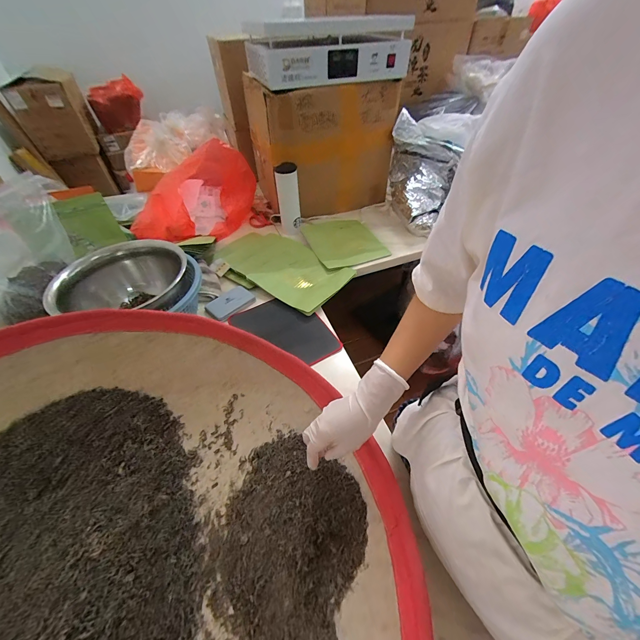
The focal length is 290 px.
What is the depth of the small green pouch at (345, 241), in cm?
95.3
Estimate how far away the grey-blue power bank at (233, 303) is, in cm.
78.4
